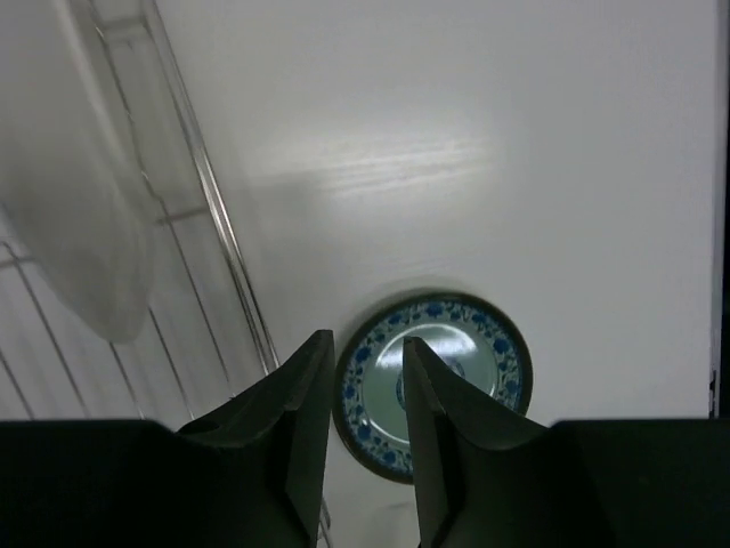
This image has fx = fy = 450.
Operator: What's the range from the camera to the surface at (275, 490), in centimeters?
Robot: 6.2 cm
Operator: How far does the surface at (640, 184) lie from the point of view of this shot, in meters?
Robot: 0.336 m
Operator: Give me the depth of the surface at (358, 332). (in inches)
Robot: 12.3 in
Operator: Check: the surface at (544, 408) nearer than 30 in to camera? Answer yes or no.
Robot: yes
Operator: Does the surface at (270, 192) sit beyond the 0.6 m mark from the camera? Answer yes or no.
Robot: no
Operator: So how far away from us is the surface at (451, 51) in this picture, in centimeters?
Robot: 29.6 cm
